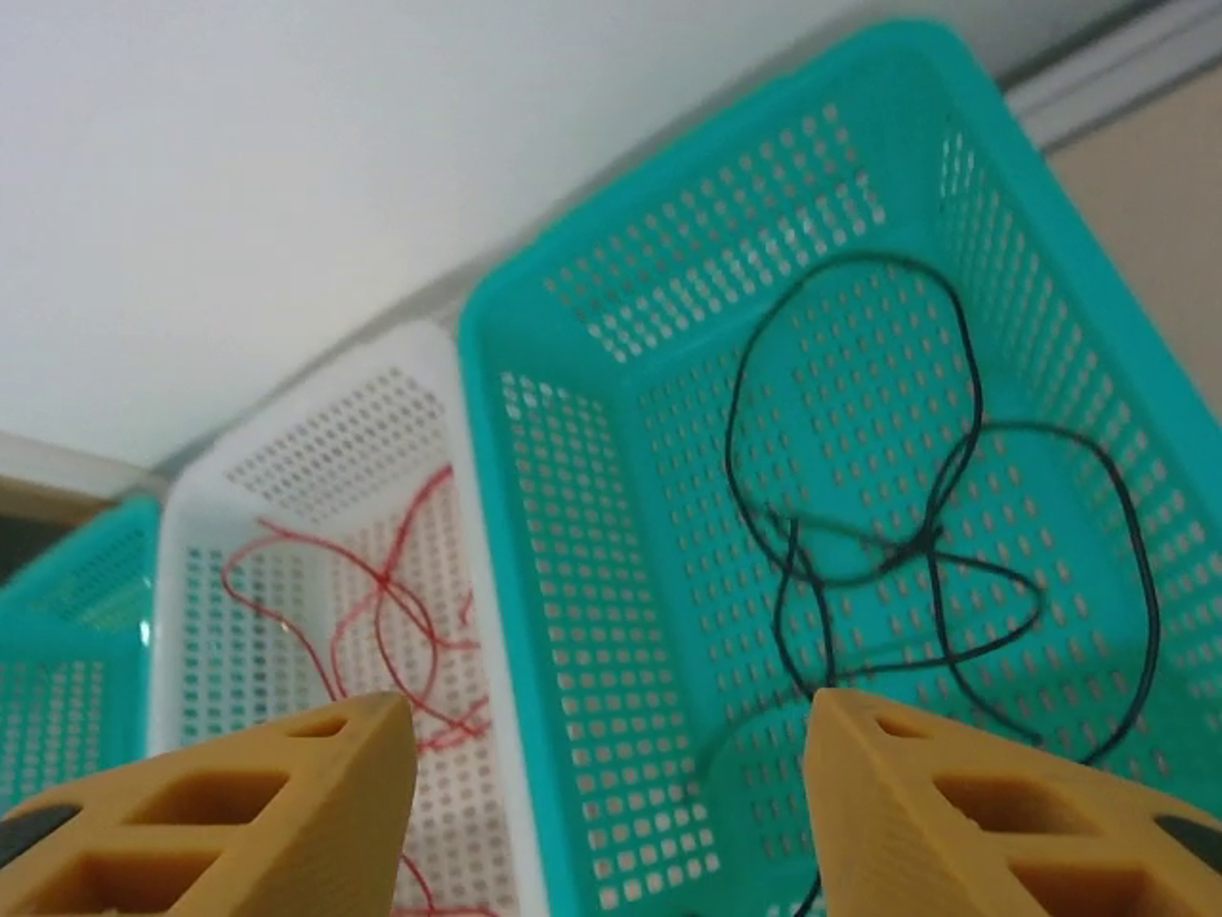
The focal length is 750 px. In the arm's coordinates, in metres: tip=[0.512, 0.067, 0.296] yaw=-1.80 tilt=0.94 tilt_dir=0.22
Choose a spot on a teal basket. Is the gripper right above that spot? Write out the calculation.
Teal basket: pixel (659, 717)
Where the gripper would land: (952, 728)
Offset right in the picture ≈ -0.125 m
Offset up in the picture ≈ 0.005 m
Picture right, in the arm's axes = (cos(yaw), sin(yaw)) = (cos(-1.80), sin(-1.80)) = (-0.227, -0.974)
Picture up, in the arm's axes = (-sin(yaw), cos(yaw)) = (0.974, -0.227)
Move = offset right × picture right + offset up × picture up = -0.125 × (-0.227, -0.974) + 0.005 × (0.974, -0.227) = (0.033, 0.121) m
Goal = tip + move = (0.512, 0.067) + (0.033, 0.121) = (0.545, 0.188) m
Distance to move = √(0.033² + 0.121²) = 0.125 m
Lined up (within 0.02 m)? 0.125 ≥ 0.02, so no
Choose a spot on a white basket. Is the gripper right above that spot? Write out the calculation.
White basket: pixel (333, 459)
Where the gripper would land: (952, 728)
Offset right in the picture ≈ -0.350 m
Offset up in the picture ≈ 0.168 m
Picture right, in the arm's axes = (cos(yaw), sin(yaw)) = (cos(-1.80), sin(-1.80)) = (-0.227, -0.974)
Picture up, in the arm's axes = (-sin(yaw), cos(yaw)) = (0.974, -0.227)
Move = offset right × picture right + offset up × picture up = -0.350 × (-0.227, -0.974) + 0.168 × (0.974, -0.227) = (0.243, 0.303) m
Goal = tip + move = (0.512, 0.067) + (0.243, 0.303) = (0.755, 0.370) m
Distance to move = √(0.243² + 0.303²) = 0.388 m
Lined up (within 0.02 m)? 0.388 ≥ 0.02, so no
